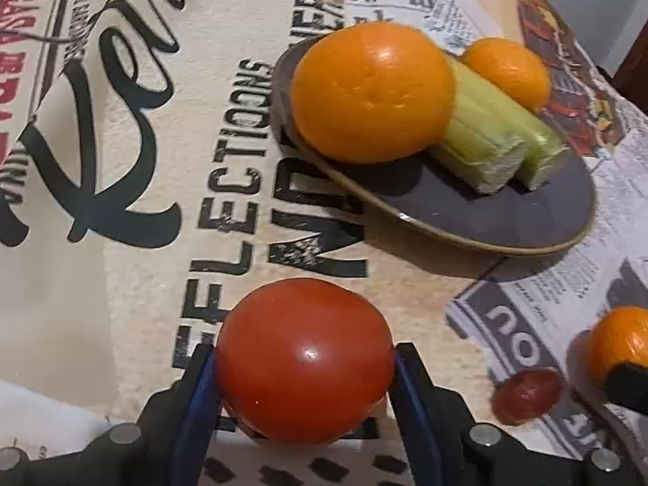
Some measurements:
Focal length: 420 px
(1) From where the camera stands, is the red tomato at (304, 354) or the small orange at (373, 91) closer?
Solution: red tomato
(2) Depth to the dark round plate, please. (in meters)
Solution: 0.19
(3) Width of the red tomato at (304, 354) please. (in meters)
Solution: 0.04
